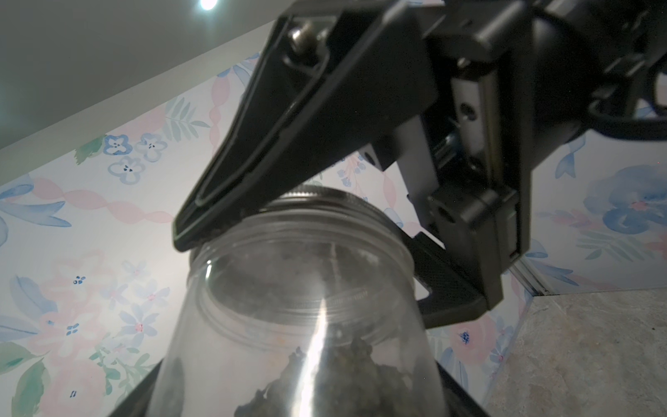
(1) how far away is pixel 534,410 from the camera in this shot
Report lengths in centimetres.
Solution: around 54.9 cm
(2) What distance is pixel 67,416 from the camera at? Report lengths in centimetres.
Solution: around 38.1 cm
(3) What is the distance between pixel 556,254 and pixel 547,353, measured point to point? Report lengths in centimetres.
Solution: around 23.5 cm
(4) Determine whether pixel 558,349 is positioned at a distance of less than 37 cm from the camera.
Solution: nope
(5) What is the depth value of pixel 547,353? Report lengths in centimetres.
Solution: around 61.9 cm
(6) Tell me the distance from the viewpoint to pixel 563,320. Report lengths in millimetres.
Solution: around 653 mm
